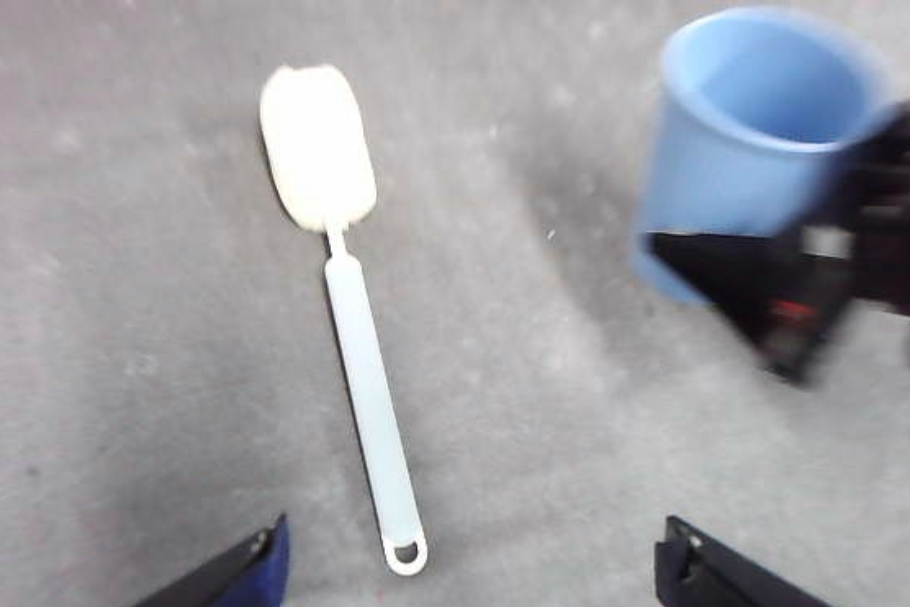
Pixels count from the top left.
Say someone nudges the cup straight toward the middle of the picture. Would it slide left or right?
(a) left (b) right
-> a
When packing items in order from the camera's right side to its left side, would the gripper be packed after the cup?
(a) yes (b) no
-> a
